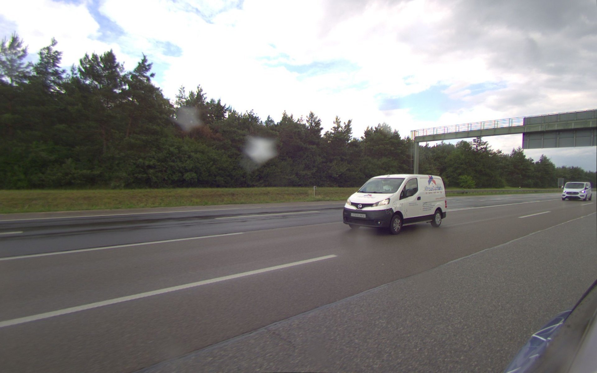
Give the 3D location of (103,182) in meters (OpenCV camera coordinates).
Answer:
(-14.69, -0.04, 23.75)

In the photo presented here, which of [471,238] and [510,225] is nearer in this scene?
[471,238]

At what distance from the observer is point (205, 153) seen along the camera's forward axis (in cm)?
2962

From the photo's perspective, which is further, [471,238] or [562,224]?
[562,224]

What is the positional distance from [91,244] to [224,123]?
29091 millimetres

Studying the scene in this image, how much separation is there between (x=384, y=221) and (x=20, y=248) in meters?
9.03

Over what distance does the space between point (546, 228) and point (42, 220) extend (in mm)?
18189

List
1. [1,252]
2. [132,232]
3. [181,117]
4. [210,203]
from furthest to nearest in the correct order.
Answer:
[181,117]
[210,203]
[132,232]
[1,252]

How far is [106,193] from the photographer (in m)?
21.2

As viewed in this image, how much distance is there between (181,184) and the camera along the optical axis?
2731cm

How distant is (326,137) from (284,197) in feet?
50.6

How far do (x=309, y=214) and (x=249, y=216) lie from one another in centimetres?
296

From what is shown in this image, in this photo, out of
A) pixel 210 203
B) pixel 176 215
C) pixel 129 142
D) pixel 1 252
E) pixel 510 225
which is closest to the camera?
pixel 1 252

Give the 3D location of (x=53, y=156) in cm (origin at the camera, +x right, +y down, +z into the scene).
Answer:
(-1758, -183, 2249)

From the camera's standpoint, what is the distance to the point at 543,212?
1671 cm

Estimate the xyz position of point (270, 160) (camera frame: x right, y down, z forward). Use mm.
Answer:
(-2824, -2462, 35474)

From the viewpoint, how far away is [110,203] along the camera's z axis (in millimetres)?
20163

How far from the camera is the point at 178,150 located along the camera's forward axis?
28.5 metres

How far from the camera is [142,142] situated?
84.5 ft

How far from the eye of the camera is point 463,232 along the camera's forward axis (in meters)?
9.77

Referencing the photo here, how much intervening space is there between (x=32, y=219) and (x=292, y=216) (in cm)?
993

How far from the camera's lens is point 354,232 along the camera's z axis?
9298mm

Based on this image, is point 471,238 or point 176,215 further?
point 176,215
